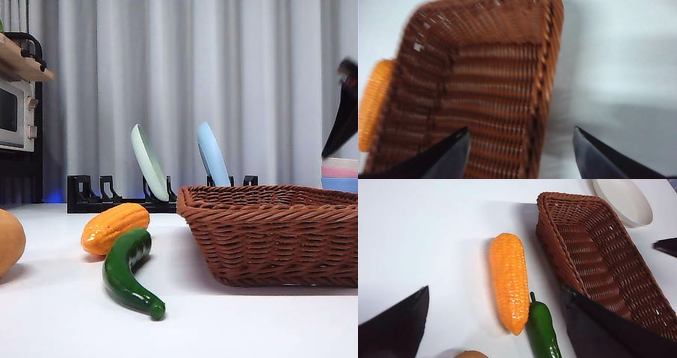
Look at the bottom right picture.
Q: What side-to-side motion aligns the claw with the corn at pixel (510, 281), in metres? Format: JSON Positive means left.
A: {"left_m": -0.018}
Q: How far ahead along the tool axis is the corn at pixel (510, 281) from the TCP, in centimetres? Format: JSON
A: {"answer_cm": 16.7}
